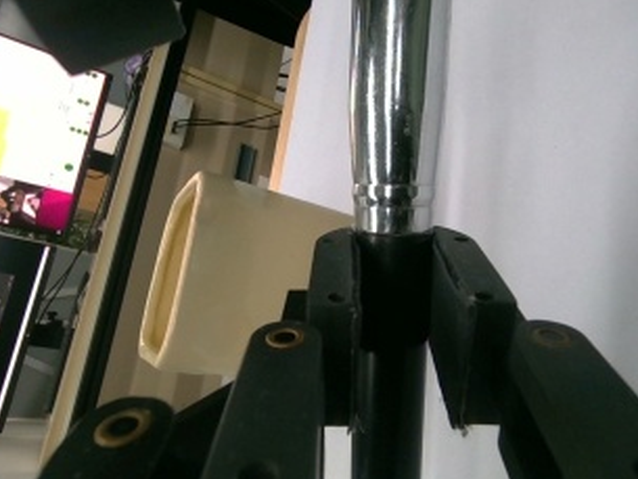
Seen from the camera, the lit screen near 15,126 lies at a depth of 1.540 metres.
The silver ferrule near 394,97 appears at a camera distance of 0.087 metres.
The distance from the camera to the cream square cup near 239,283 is 0.180 metres.
